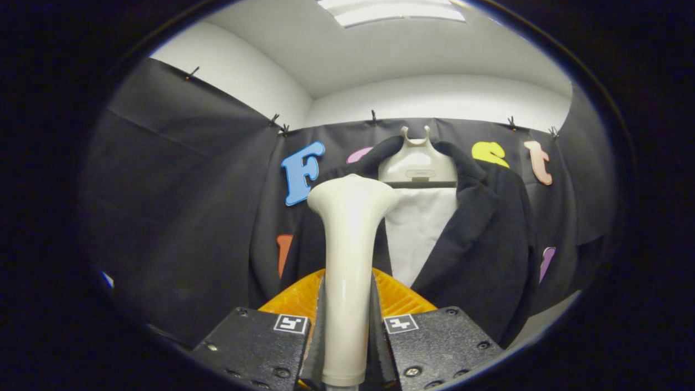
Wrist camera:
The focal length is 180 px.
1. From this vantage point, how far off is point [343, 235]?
12.6cm
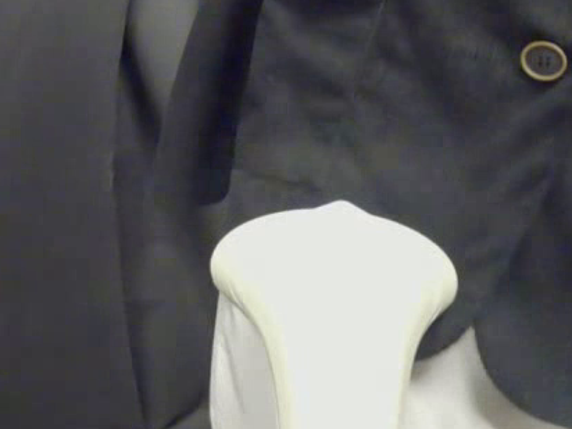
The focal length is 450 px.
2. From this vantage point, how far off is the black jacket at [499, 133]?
18.8cm
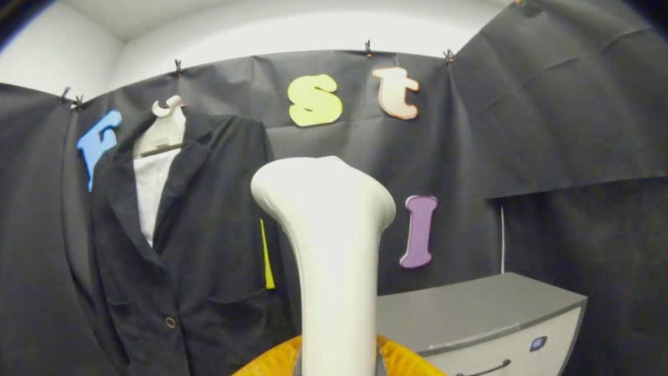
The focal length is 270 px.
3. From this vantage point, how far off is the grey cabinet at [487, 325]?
36.2cm
